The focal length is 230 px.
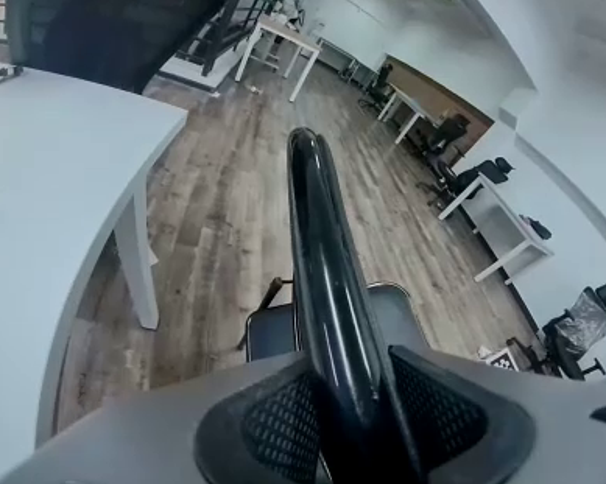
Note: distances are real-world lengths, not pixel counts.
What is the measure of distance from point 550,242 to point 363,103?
15.638 feet

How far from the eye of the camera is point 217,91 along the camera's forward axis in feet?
6.950

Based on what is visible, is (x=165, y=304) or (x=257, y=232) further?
(x=257, y=232)

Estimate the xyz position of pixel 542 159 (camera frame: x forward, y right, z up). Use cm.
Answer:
(192.1, 301.3, 108.6)

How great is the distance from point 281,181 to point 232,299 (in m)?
0.943

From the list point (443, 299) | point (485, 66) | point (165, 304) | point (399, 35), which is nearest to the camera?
point (165, 304)

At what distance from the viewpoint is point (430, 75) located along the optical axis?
382.3 cm

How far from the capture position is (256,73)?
2944 millimetres

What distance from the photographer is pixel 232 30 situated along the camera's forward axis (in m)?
2.305

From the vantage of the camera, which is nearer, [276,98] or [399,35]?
[276,98]

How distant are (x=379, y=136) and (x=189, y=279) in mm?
3697

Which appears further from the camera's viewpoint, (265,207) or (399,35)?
(399,35)

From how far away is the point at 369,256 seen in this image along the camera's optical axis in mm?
1536

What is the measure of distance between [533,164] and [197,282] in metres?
3.760

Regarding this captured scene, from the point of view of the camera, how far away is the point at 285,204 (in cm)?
149.6

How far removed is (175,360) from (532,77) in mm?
4236

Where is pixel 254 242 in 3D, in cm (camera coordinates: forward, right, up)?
(121.2, -24.6, 0.0)

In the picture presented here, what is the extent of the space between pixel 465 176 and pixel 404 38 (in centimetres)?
516.0

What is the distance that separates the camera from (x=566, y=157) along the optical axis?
1606 mm

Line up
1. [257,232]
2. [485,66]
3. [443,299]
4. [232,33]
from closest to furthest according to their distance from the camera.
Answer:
1. [257,232]
2. [443,299]
3. [232,33]
4. [485,66]

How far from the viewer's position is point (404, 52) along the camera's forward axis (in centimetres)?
463.2

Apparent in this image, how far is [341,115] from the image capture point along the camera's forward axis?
132.06 inches

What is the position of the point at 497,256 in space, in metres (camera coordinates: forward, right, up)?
(2.499, 2.625, -0.216)
